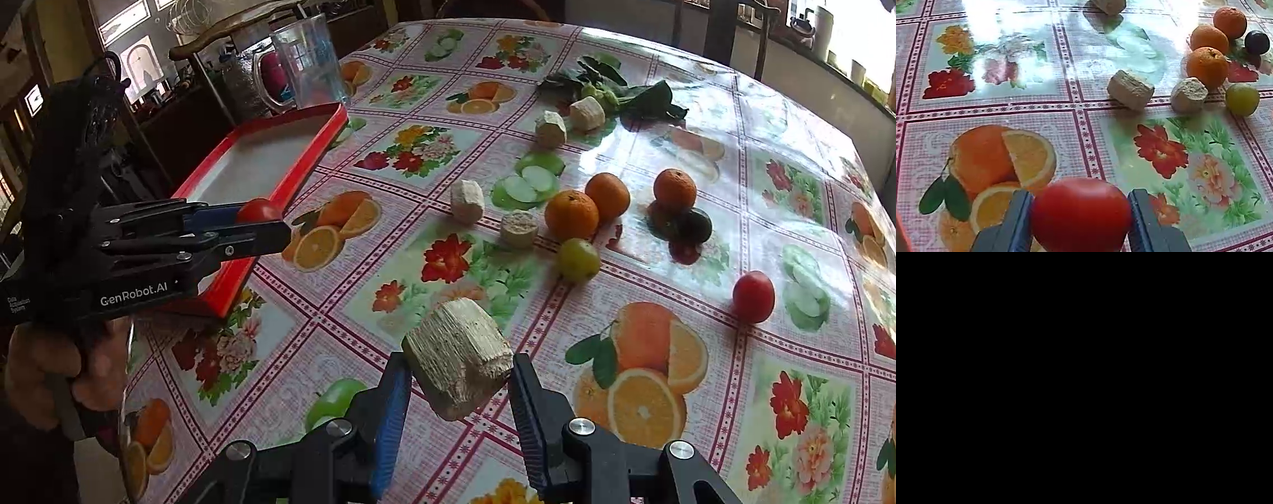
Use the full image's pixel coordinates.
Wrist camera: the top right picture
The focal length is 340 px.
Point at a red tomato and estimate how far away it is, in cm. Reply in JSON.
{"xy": [1080, 228], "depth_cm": 10.2}
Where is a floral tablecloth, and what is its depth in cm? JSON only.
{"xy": [1184, 159], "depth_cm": 21.6}
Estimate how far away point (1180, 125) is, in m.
0.24
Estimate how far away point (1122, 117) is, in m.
0.24
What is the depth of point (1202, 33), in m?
0.28
